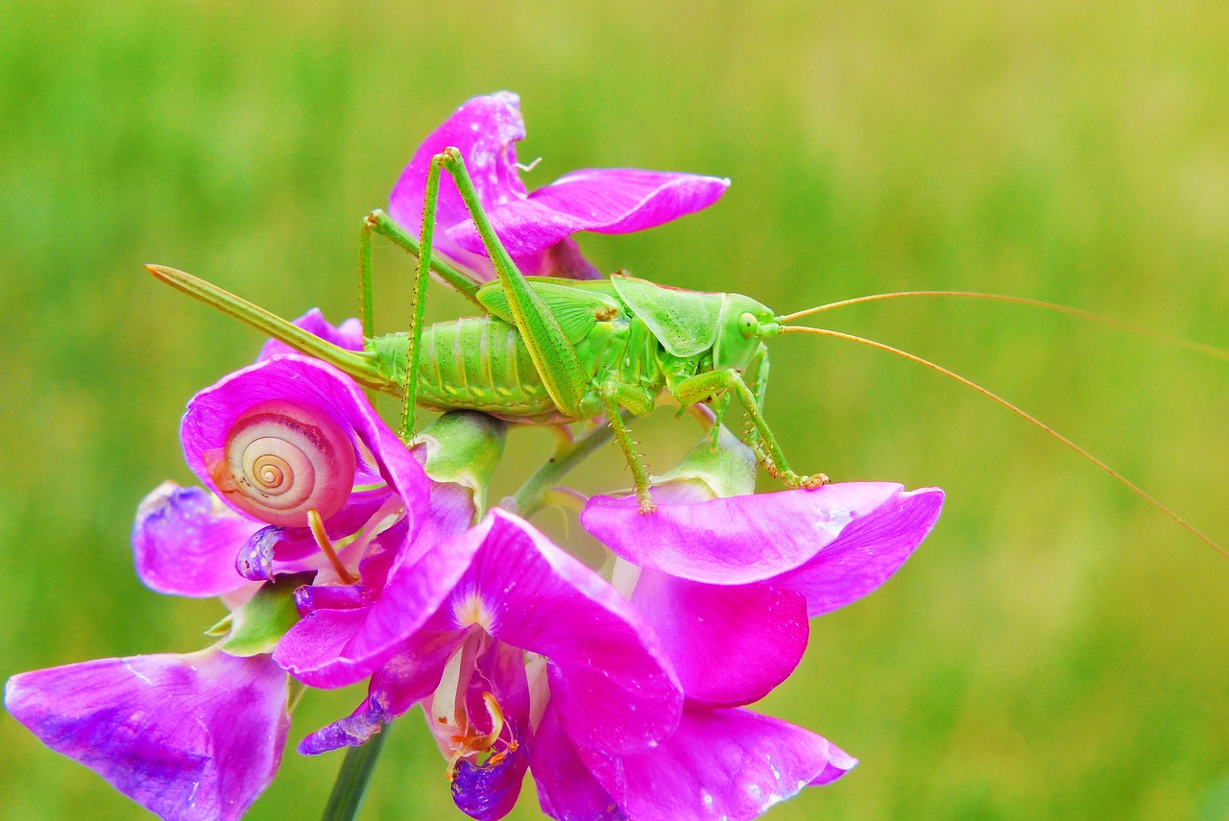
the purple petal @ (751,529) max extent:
24 mm.
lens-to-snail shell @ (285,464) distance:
111 mm.
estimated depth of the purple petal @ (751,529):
112 mm.
